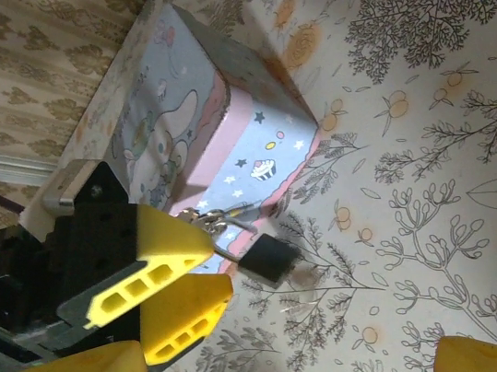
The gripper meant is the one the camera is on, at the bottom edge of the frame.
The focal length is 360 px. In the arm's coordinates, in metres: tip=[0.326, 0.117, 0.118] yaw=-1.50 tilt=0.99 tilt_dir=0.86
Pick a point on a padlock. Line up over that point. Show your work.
Padlock: pixel (266, 259)
Going straight down, the gripper lands at: (456, 325)
Gap right in the image ~ -0.100 m
Gap up in the image ~ 0.036 m
Image right, in the arm's axes = (cos(yaw), sin(yaw)) = (cos(-1.50), sin(-1.50)) = (0.071, -0.997)
Image up, in the arm's axes = (-sin(yaw), cos(yaw)) = (0.997, 0.071)
Move = gap right * image right + gap up * image up = -0.100 * (0.071, -0.997) + 0.036 * (0.997, 0.071) = (0.029, 0.102) m
New position = tip + move = (0.326, 0.117) + (0.029, 0.102) = (0.355, 0.219) m
Distance to move = sqrt(0.029**2 + 0.102**2) = 0.106 m
Lined up before moving (within 0.02 m)? 0.106 >= 0.02, so no
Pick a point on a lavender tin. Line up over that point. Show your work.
Lavender tin: pixel (218, 120)
Going straight down, the gripper lands at: (456, 325)
Gap right in the image ~ -0.076 m
Gap up in the image ~ 0.104 m
Image right, in the arm's axes = (cos(yaw), sin(yaw)) = (cos(-1.50), sin(-1.50)) = (0.071, -0.997)
Image up, in the arm's axes = (-sin(yaw), cos(yaw)) = (0.997, 0.071)
Move = gap right * image right + gap up * image up = -0.076 * (0.071, -0.997) + 0.104 * (0.997, 0.071) = (0.098, 0.083) m
New position = tip + move = (0.326, 0.117) + (0.098, 0.083) = (0.424, 0.200) m
Distance to move = sqrt(0.098**2 + 0.083**2) = 0.128 m
Lined up before moving (within 0.02 m)? 0.128 >= 0.02, so no
